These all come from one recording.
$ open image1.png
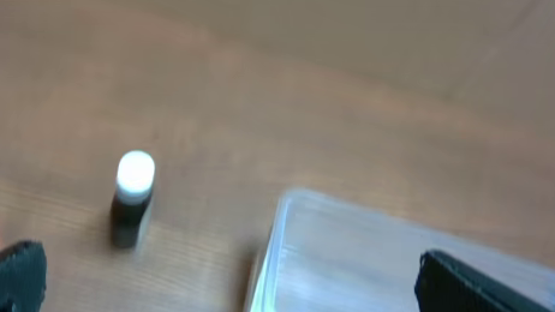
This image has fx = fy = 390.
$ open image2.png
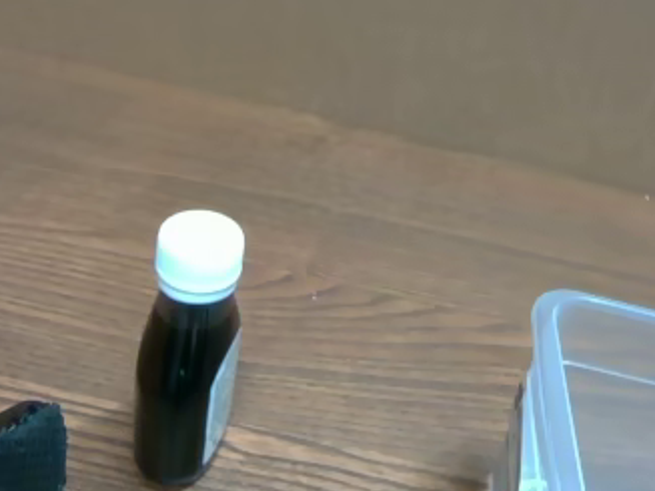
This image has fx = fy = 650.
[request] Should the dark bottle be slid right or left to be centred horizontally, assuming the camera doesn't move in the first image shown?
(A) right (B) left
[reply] A
